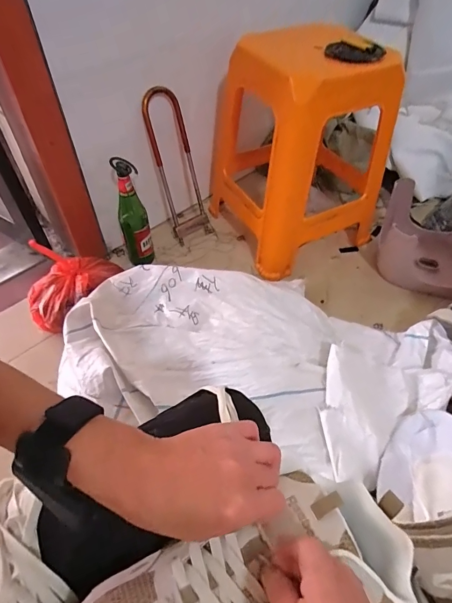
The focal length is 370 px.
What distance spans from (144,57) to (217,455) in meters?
0.86

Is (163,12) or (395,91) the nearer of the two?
(163,12)

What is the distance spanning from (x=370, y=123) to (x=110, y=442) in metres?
1.27

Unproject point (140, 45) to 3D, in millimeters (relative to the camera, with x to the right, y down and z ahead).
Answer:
(-171, -512, 737)

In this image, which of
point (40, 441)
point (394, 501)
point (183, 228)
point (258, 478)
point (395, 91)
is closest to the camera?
point (40, 441)

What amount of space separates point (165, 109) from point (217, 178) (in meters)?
0.28

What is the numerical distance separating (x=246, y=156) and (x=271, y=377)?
0.70 m

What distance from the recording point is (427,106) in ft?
3.64

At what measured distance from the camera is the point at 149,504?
0.23 metres

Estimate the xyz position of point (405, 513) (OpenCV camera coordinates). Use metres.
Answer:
(0.287, 0.338, 0.590)

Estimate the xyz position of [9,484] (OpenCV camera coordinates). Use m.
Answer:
(-0.191, 0.161, 0.324)

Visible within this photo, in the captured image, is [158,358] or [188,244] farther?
[188,244]

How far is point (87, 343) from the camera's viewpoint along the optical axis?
68.5 cm

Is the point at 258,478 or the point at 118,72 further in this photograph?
the point at 118,72

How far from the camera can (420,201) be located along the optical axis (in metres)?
1.10

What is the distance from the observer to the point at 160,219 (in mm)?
1073

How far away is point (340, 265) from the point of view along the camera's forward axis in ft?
3.28

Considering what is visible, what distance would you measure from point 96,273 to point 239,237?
412mm

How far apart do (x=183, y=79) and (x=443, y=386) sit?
0.96 metres

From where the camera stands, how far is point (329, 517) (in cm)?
28.0

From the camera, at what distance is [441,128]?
110.3 centimetres

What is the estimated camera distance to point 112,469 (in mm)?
232

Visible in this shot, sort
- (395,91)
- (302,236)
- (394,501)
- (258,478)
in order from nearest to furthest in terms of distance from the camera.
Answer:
(258,478)
(394,501)
(395,91)
(302,236)
